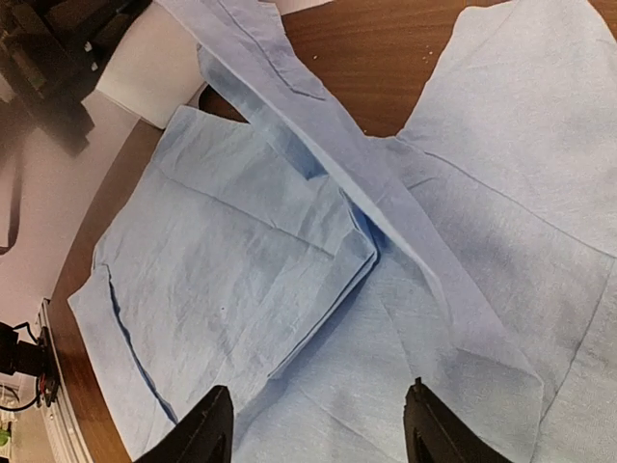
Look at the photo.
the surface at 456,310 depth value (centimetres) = 16
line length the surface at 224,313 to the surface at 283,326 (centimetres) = 6
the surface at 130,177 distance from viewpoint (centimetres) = 51
